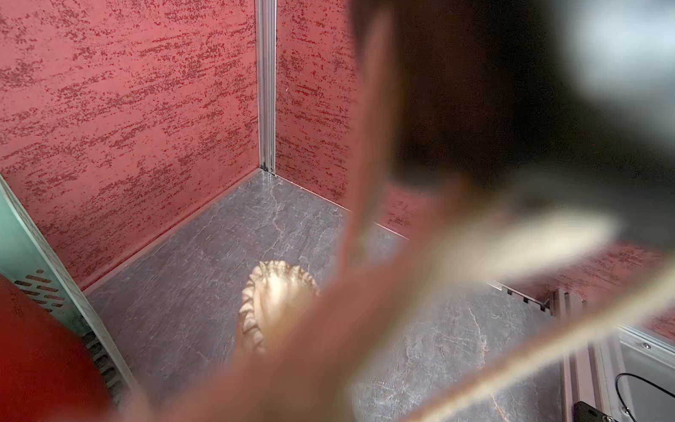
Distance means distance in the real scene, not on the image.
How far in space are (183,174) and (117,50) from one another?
247 millimetres

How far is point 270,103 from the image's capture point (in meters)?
0.710

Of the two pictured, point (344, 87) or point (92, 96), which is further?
point (344, 87)

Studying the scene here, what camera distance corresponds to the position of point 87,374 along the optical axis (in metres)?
0.318

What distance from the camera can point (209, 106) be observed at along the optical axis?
1.864 feet

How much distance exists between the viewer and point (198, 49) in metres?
0.495

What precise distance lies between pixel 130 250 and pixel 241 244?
21.7 centimetres

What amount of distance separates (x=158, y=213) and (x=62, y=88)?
26.9 centimetres

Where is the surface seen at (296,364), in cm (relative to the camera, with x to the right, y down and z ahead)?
(-1.2, 4.0, 8.1)

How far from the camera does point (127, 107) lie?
417mm

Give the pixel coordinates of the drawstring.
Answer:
(563, 340)

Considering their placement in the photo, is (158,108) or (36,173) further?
(158,108)

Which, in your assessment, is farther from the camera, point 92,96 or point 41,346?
point 92,96

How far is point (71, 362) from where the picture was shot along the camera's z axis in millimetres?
298

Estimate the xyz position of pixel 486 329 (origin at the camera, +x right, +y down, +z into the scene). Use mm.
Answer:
(257, 194, 540)

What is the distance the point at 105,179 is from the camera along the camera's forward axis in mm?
429

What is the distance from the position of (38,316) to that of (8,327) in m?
0.083

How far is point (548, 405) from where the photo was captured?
0.465m
